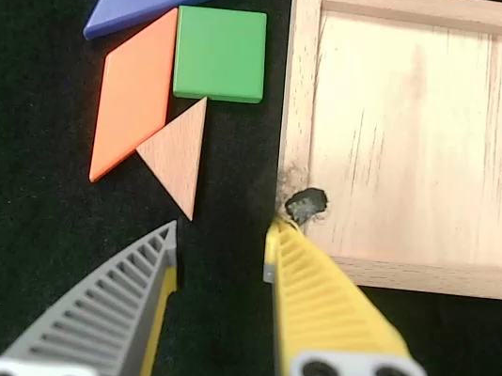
The green square is roughly 1.4 inches across.
A straight line from the small wood-coloured triangle at pixel (179, 150) to the orange parallelogram at pixel (134, 94) would be 1.1 inches long.
